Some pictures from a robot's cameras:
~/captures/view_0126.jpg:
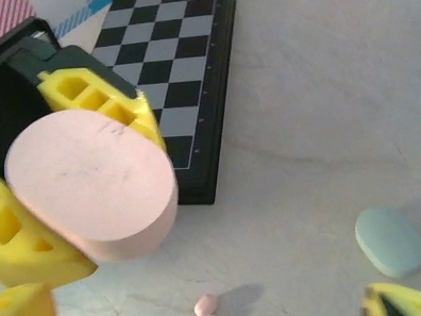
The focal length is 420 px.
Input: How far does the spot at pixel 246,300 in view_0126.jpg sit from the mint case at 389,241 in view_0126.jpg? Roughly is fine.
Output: 13 centimeters
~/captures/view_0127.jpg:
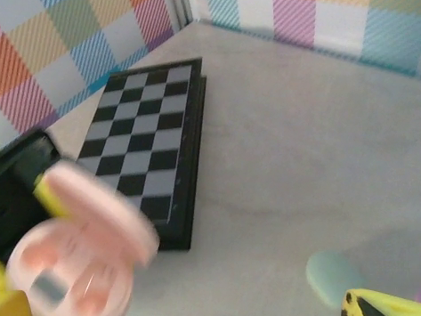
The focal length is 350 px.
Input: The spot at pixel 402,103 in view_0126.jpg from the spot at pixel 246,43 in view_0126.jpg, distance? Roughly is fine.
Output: 21 centimeters
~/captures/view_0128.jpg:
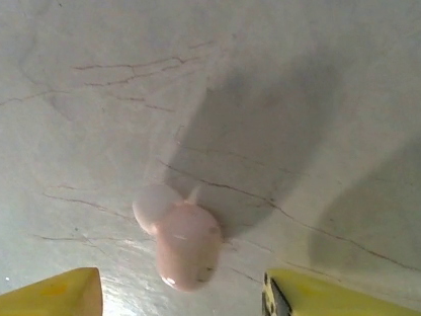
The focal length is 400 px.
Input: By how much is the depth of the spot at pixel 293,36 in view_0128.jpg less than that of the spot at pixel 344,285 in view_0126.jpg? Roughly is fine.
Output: 28 centimeters
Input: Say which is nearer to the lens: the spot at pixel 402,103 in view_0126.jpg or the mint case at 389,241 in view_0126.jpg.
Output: the mint case at 389,241 in view_0126.jpg
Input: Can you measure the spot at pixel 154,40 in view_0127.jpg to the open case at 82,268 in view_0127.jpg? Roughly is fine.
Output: 78 centimeters
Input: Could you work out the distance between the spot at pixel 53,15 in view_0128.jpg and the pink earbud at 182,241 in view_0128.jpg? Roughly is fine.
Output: 6 centimeters
